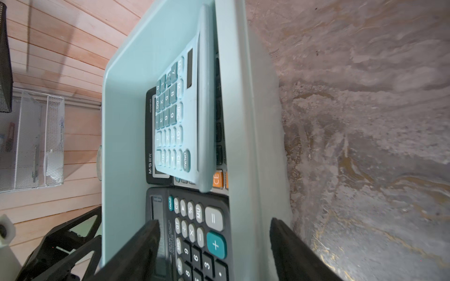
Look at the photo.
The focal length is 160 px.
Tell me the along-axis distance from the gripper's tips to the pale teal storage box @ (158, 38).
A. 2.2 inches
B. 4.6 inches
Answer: B. 4.6 inches
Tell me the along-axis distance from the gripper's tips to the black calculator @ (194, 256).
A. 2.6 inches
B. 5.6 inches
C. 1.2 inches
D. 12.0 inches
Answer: C. 1.2 inches
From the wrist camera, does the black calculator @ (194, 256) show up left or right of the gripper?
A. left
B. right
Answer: A. left
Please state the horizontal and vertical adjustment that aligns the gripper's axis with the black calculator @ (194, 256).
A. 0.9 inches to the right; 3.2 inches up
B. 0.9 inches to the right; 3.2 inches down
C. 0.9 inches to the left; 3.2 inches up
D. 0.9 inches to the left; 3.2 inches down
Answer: D. 0.9 inches to the left; 3.2 inches down
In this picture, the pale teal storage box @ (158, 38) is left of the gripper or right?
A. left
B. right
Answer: A. left
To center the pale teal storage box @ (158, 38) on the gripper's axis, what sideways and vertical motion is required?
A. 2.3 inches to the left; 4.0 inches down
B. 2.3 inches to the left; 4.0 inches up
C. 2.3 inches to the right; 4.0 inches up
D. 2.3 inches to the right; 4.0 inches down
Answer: B. 2.3 inches to the left; 4.0 inches up
